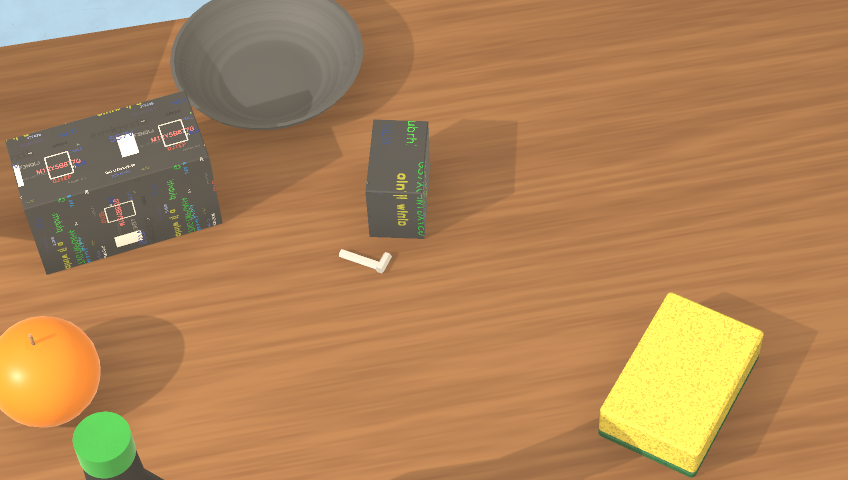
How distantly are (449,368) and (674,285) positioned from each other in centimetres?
17.0

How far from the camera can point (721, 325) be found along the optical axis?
3.901ft

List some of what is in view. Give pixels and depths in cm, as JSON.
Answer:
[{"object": "hex key", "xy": [367, 261], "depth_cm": 126.1}, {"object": "box", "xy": [398, 179], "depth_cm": 124.1}]

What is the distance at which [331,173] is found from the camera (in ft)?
4.315

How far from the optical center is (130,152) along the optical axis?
1.232m

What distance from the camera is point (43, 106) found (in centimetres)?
136.2

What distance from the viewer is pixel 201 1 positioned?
8.606 feet

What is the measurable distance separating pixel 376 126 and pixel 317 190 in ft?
0.237

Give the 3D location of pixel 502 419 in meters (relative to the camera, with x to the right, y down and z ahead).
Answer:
(0.052, 0.119, 1.189)

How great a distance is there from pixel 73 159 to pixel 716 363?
1.497ft

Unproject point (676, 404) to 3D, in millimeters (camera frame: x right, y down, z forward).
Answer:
(163, 106, 1155)

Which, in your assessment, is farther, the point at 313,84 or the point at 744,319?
the point at 313,84

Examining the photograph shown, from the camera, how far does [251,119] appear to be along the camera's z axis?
1.339m

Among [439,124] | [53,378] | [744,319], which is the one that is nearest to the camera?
[53,378]

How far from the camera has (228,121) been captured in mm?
1305

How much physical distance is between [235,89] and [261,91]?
20 mm

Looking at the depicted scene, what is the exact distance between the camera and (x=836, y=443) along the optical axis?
46.09 inches

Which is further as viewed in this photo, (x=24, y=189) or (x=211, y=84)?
(x=211, y=84)
